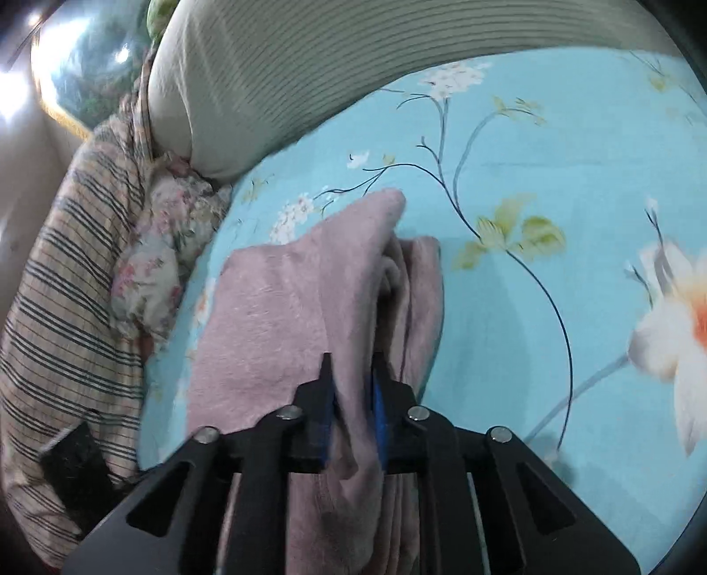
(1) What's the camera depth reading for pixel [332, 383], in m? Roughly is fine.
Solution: 0.10 m
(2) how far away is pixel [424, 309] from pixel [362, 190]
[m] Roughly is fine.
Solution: 0.14 m
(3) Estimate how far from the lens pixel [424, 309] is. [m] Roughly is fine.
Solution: 0.15 m
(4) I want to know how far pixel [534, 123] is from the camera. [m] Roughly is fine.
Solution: 0.14 m
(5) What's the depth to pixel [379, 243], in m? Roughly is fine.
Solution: 0.13 m
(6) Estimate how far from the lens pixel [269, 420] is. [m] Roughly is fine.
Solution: 0.07 m
